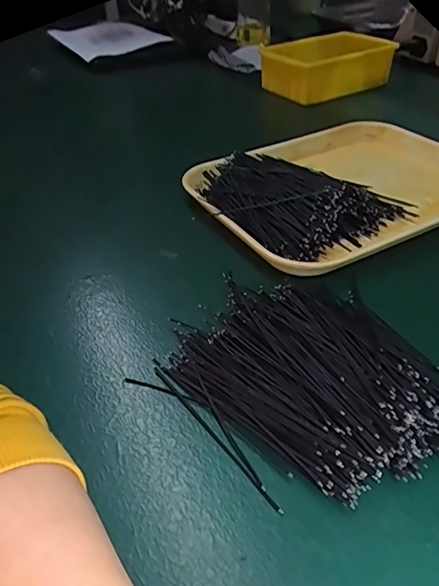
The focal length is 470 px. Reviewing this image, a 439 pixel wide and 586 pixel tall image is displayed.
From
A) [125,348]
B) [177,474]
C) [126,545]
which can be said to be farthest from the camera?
[125,348]

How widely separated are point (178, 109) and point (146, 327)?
3.329ft

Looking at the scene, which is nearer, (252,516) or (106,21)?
(252,516)

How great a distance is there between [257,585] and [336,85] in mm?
704

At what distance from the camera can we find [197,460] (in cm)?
27.4

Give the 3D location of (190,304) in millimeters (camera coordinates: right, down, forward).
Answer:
(-23, 9, 366)

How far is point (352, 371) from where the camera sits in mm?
280

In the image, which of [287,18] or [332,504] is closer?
[332,504]

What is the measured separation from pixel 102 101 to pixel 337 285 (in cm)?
75.6

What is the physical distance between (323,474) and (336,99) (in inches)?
26.08

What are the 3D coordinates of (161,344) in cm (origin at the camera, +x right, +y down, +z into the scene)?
(-4.3, 3.8, 34.7)

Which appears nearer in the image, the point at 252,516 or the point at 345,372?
the point at 252,516

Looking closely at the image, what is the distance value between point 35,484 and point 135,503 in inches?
3.03

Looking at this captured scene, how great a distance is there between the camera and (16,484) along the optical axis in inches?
7.46

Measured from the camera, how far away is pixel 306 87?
0.707m

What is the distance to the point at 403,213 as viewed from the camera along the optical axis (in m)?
0.467

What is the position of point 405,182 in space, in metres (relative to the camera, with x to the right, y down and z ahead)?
(0.204, -0.121, 0.515)

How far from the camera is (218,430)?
28.9 cm

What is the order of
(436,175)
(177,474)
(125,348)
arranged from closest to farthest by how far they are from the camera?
(177,474)
(125,348)
(436,175)

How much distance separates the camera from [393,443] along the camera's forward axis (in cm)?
25.1

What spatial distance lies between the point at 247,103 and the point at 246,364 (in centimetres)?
101.6

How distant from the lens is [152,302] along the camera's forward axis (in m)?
0.384

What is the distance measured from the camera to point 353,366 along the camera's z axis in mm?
283
